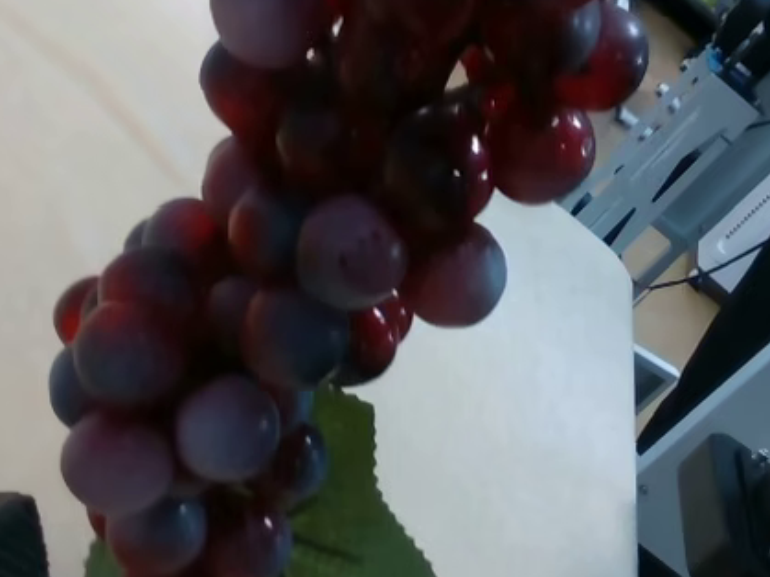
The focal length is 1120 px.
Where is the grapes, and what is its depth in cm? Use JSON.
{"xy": [344, 261], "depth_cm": 16.5}
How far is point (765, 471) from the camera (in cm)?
55.2
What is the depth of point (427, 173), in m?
0.165
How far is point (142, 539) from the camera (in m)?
0.186
